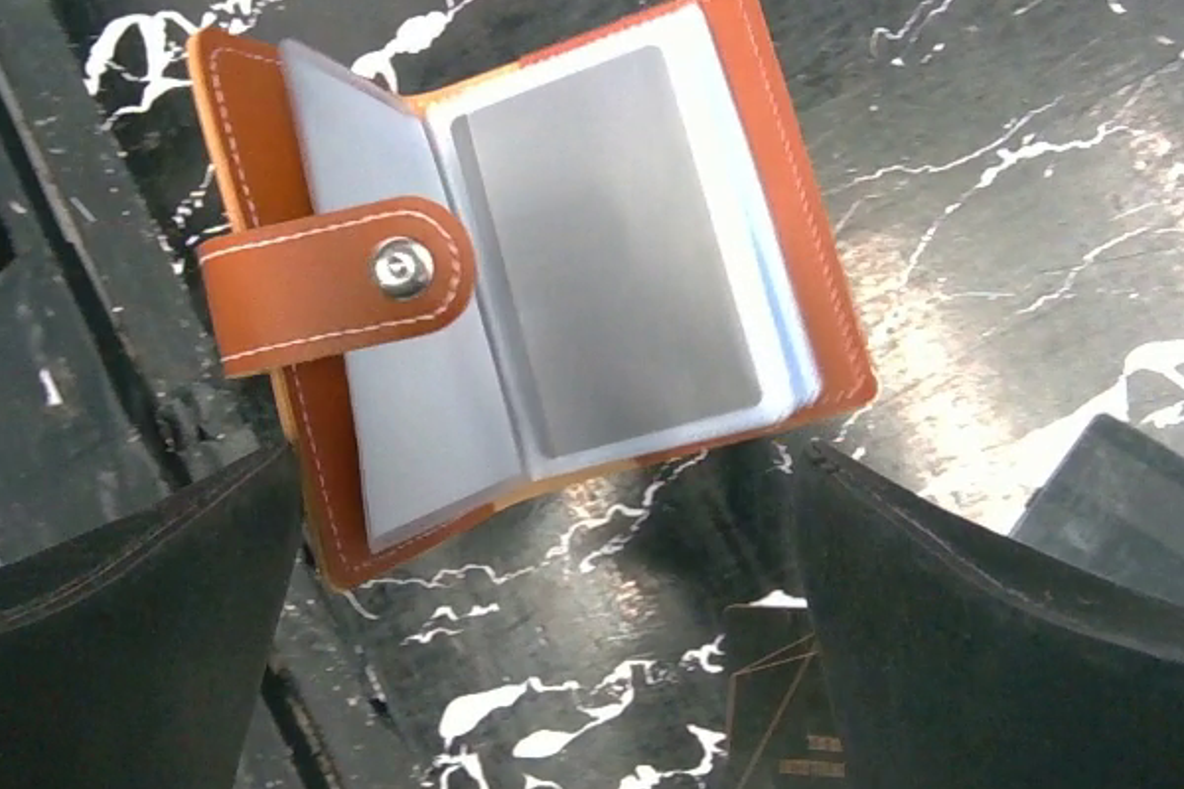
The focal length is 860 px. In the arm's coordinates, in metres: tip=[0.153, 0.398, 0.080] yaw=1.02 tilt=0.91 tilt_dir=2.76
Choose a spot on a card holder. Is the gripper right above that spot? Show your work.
Card holder: pixel (304, 308)
Spot straight below the gripper: (588, 437)
Offset right in the picture ≈ -0.031 m
Offset up in the picture ≈ 0.026 m
Picture right, in the arm's axes = (cos(yaw), sin(yaw)) = (cos(1.02), sin(1.02)) = (0.523, 0.852)
Picture up, in the arm's axes = (-sin(yaw), cos(yaw)) = (-0.852, 0.523)
Move = offset right × picture right + offset up × picture up = -0.031 × (0.523, 0.852) + 0.026 × (-0.852, 0.523) = (-0.038, -0.013) m
Target = tip + move = (0.153, 0.398) + (-0.038, -0.013) = (0.115, 0.385) m
Distance to move = √((-0.038)² + (-0.013)²) = 0.040 m
Lined up (within 0.02 m)? 0.040 ≥ 0.02, so no
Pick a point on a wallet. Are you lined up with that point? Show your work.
Wallet: pixel (525, 285)
Spot straight below the gripper: (588, 437)
Offset right in the picture ≈ -0.014 m
Offset up in the picture ≈ 0.036 m
Picture right, in the arm's axes = (cos(yaw), sin(yaw)) = (cos(1.02), sin(1.02)) = (0.523, 0.852)
Picture up, in the arm's axes = (-sin(yaw), cos(yaw)) = (-0.852, 0.523)
Move = offset right × picture right + offset up × picture up = -0.014 × (0.523, 0.852) + 0.036 × (-0.852, 0.523) = (-0.038, 0.007) m
Target = tip + move = (0.153, 0.398) + (-0.038, 0.007) = (0.115, 0.405) m
Distance to move = √((-0.038)² + 0.007²) = 0.039 m
Lined up (within 0.02 m)? 0.039 ≥ 0.02, so no
